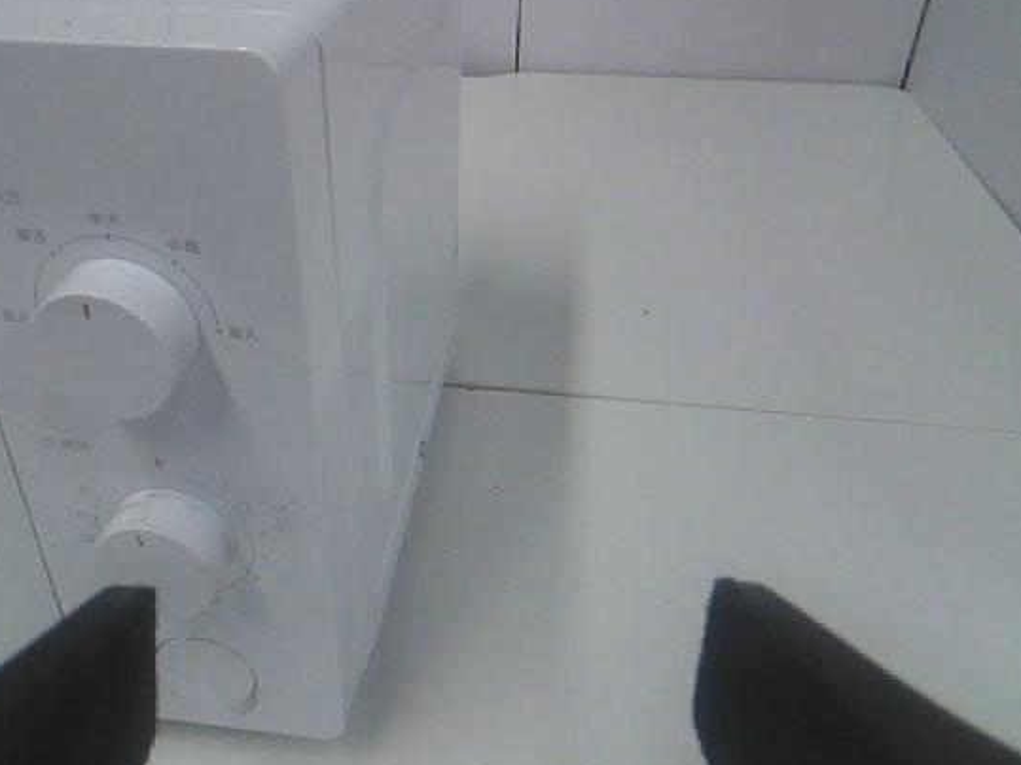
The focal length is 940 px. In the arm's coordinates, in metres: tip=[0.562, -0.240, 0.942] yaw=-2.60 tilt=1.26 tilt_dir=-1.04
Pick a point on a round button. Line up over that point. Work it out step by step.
Round button: at (203, 673)
Where the gripper would land: below the picture
Offset right in the picture ≈ -0.069 m
Offset up in the picture ≈ 0.121 m
Picture right, in the arm's axes = (cos(yaw), sin(yaw)) = (cos(-2.60), sin(-2.60)) = (-0.857, -0.516)
Picture up, in the arm's axes = (-sin(yaw), cos(yaw)) = (0.516, -0.857)
Move = offset right × picture right + offset up × picture up = -0.069 × (-0.857, -0.516) + 0.121 × (0.516, -0.857) = (0.122, -0.068) m
Goal = tip + move = (0.562, -0.240) + (0.122, -0.068) = (0.684, -0.308) m
Length of the move = √(0.122² + (-0.068)²) = 0.140 m
Lined up before moving (within 0.02 m)? 0.140 ≥ 0.02, so no
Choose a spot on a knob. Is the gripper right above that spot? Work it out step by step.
Knob: at (114, 332)
Where the gripper would land: below the picture
Offset right in the picture ≈ -0.071 m
Offset up in the picture ≈ 0.113 m
Picture right, in the arm's axes = (cos(yaw), sin(yaw)) = (cos(-2.60), sin(-2.60)) = (-0.857, -0.516)
Picture up, in the arm's axes = (-sin(yaw), cos(yaw)) = (0.516, -0.857)
Move = offset right × picture right + offset up × picture up = -0.071 × (-0.857, -0.516) + 0.113 × (0.516, -0.857) = (0.119, -0.060) m
Goal = tip + move = (0.562, -0.240) + (0.119, -0.060) = (0.681, -0.300) m
Length of the move = √(0.119² + (-0.060)²) = 0.133 m
Lined up (within 0.02 m)? 0.133 ≥ 0.02, so no
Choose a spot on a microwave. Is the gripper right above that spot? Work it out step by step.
Microwave: at (139, 228)
Where the gripper would land: below the picture
Offset right in the picture ≈ -0.067 m
Offset up in the picture ≈ 0.130 m
Picture right, in the arm's axes = (cos(yaw), sin(yaw)) = (cos(-2.60), sin(-2.60)) = (-0.857, -0.516)
Picture up, in the arm's axes = (-sin(yaw), cos(yaw)) = (0.516, -0.857)
Move = offset right × picture right + offset up × picture up = -0.067 × (-0.857, -0.516) + 0.130 × (0.516, -0.857) = (0.124, -0.077) m
Goal = tip + move = (0.562, -0.240) + (0.124, -0.077) = (0.686, -0.317) m
Length of the move = √(0.124² + (-0.077)²) = 0.146 m
Lined up (within 0.02 m)? 0.146 ≥ 0.02, so no
